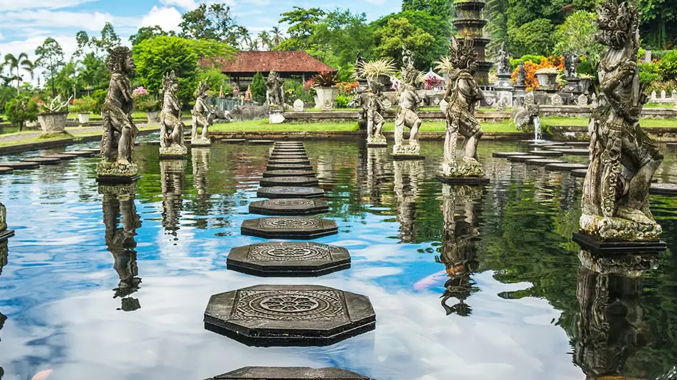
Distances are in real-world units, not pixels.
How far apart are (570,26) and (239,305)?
56913mm

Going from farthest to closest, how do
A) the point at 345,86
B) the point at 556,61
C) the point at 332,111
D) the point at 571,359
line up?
the point at 556,61, the point at 345,86, the point at 332,111, the point at 571,359

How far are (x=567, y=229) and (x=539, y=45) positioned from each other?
60758mm

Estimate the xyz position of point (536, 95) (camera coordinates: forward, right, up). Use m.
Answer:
(40.95, 11.83, 5.66)

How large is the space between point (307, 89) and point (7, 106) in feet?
70.7

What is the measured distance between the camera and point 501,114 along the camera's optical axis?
33862 millimetres

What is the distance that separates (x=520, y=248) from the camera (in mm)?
7744

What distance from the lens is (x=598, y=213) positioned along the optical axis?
24.7ft

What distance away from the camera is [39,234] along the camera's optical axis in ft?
27.1

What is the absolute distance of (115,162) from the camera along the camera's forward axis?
1342cm

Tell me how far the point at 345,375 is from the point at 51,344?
7.04 ft

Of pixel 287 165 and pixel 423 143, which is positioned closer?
pixel 287 165

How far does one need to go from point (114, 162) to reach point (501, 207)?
778 cm

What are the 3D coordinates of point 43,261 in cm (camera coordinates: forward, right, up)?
(688, -318, -77)

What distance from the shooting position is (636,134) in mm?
7193

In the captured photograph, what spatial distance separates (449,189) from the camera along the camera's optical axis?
40.9 ft

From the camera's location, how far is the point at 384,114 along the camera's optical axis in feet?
83.4

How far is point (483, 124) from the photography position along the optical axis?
1214 inches

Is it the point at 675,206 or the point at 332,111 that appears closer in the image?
the point at 675,206

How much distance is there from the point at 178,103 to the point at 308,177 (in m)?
7.32

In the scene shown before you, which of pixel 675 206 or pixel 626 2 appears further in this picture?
pixel 675 206

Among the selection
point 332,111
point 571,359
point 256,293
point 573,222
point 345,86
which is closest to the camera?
point 571,359

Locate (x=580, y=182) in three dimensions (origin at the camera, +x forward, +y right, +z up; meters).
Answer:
(13.58, 4.79, 0.14)
